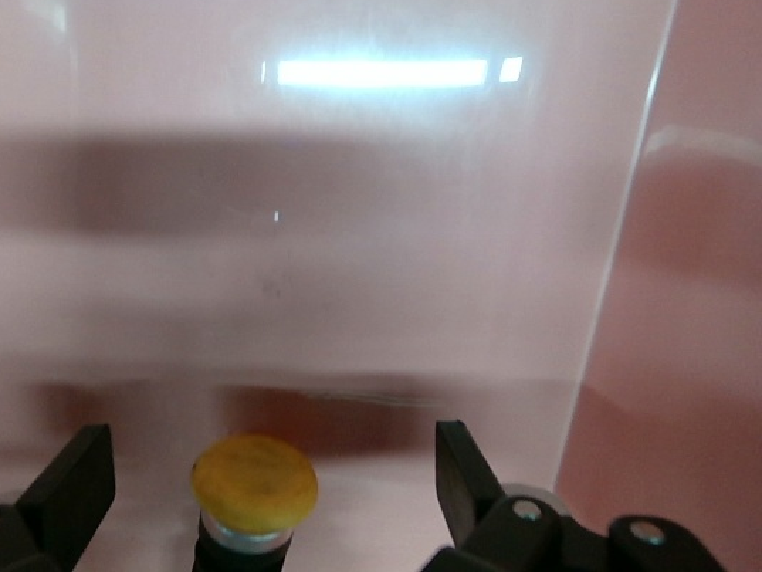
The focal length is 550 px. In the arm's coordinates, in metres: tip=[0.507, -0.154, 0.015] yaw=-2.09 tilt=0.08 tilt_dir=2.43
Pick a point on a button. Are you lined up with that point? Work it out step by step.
Button: at (254, 487)
Where the gripper would land: (279, 400)
Gap right in the image ≈ -0.006 m
Gap up in the image ≈ -0.014 m
Image right, in the arm's axes = (cos(yaw), sin(yaw)) = (cos(-2.09), sin(-2.09)) = (-0.496, -0.868)
Image up, in the arm's axes = (-sin(yaw), cos(yaw)) = (0.868, -0.496)
Move = gap right · image right + gap up · image up = -0.006 · (-0.496, -0.868) + (-0.014) · (0.868, -0.496) = (-0.009, 0.012) m
Goal = tip + move = (0.507, -0.154) + (-0.009, 0.012) = (0.498, -0.142) m
Length of the move = √((-0.009)² + 0.012²) = 0.015 m
Lined up (within 0.02 m)? 0.015 < 0.02, so yes
